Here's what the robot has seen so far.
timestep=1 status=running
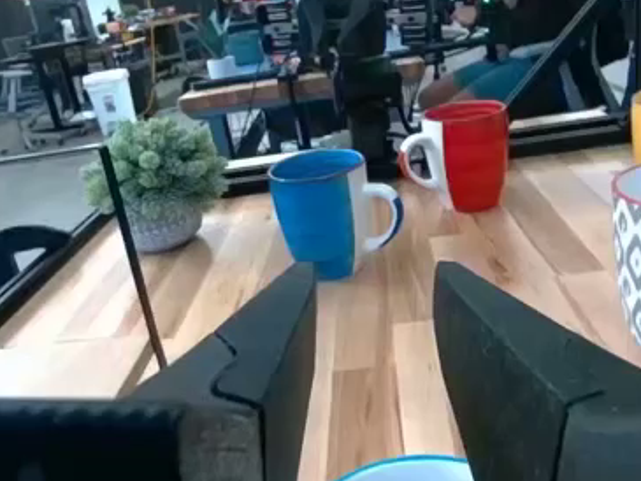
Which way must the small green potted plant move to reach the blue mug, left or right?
right

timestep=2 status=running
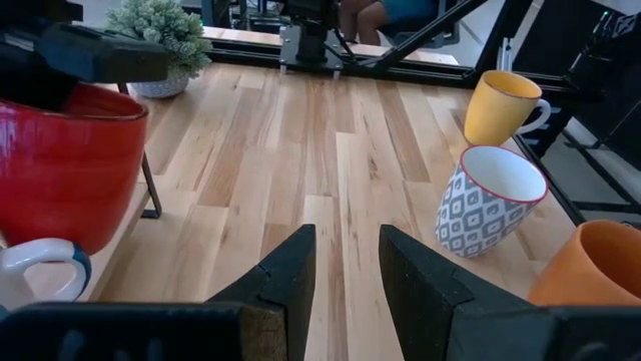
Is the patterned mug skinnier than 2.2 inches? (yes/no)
no

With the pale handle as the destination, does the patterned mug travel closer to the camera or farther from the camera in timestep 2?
farther

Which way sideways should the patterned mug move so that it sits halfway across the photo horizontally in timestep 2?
left

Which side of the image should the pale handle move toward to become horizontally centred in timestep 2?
left

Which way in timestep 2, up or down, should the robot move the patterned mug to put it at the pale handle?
up

